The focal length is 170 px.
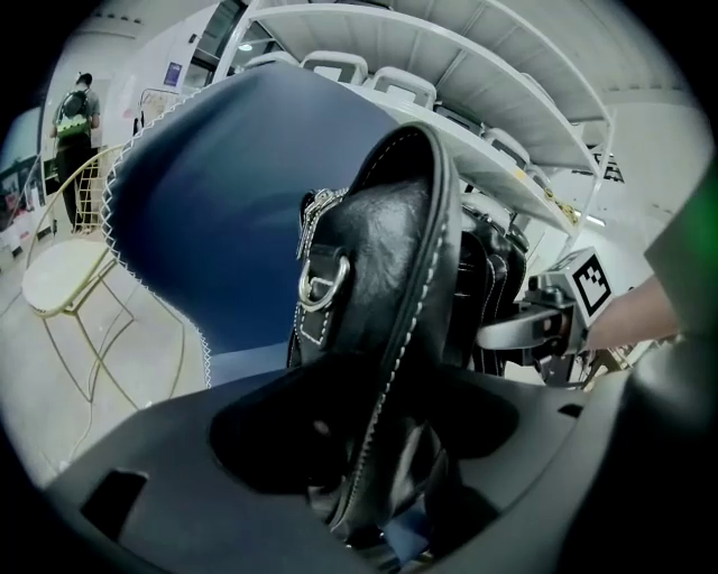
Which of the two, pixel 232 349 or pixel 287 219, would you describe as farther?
pixel 232 349

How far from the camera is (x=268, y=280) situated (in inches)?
7.64

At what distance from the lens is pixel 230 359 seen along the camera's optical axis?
0.699 feet

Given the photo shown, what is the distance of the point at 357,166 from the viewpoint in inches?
7.54

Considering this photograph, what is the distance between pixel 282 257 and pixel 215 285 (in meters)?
0.083

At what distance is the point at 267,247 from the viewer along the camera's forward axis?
172mm

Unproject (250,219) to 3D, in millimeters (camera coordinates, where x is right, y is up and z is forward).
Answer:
(-111, 68, 146)

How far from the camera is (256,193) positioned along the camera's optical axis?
0.139m

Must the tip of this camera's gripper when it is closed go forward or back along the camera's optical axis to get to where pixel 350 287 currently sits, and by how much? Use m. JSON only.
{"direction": "back", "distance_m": 0.028}

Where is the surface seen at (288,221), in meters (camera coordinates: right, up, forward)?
(-0.080, 0.072, 0.173)

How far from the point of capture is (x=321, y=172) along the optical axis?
16.9 cm

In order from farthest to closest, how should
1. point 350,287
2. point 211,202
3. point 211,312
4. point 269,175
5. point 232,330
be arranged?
point 232,330 > point 211,312 > point 269,175 > point 211,202 > point 350,287

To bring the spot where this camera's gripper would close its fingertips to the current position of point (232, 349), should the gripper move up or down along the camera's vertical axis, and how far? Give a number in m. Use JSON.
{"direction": "down", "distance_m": 0.044}

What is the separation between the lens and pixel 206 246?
0.424 ft

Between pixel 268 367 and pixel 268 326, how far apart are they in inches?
2.71

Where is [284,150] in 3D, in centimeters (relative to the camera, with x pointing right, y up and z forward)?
(-7.8, 13.8, 13.6)

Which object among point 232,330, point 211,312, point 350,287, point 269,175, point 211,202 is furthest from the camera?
point 232,330

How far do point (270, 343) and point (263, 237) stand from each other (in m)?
0.182

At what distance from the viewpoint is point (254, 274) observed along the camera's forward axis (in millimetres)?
178

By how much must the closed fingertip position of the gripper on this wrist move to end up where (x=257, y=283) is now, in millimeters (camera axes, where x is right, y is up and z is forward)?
(-133, 58, 76)

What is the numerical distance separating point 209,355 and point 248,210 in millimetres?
222

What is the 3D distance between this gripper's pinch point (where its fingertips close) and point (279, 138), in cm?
22.2

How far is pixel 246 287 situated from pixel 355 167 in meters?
0.201

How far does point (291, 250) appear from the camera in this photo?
0.192m

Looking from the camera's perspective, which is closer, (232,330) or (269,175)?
(269,175)

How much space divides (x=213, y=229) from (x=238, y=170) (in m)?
0.059

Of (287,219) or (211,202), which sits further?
(287,219)
